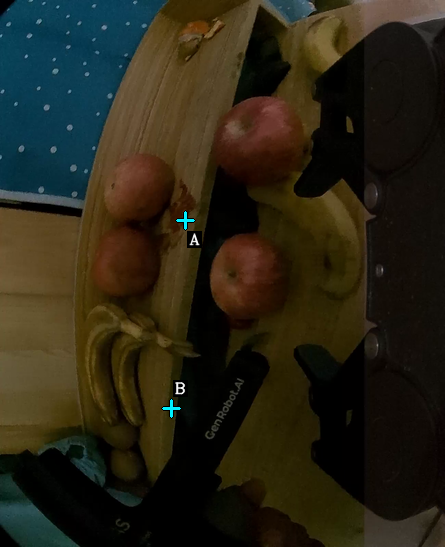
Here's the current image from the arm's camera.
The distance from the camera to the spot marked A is 0.209 m.
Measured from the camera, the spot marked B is 0.226 m away.
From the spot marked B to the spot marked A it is 0.183 m.
